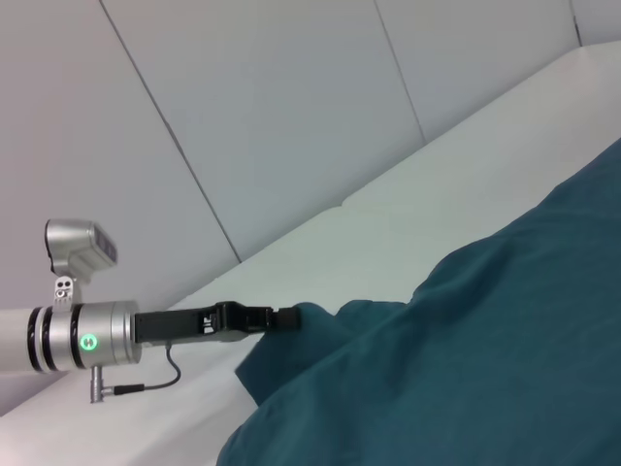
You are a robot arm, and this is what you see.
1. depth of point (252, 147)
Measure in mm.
879 mm
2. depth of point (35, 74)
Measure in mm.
729 mm
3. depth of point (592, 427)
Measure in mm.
359 mm
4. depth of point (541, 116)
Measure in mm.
873 mm
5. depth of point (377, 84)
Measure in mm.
951 mm
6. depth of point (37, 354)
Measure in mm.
463 mm
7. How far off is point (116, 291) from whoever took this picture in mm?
833 mm
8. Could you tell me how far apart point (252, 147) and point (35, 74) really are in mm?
299 mm
